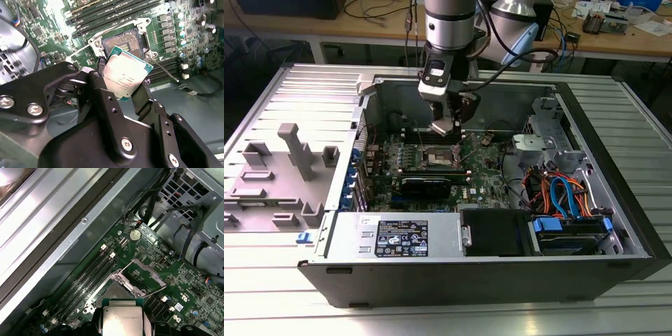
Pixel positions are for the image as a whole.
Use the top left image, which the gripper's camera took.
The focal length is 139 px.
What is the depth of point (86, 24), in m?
0.211
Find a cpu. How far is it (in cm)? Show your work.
Pixel: (127, 75)
Opposite edges: (105, 63), (140, 83)
Size in pixels = sqrt((140 - 105)^2 + (83 - 63)^2) = 40 px
Actual size: about 4.4 cm
Depth = focal length * actual size / size in pixels = 139 * 4.4 / 40 = 15.3 cm
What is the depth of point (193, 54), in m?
0.232
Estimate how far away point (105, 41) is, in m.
0.223
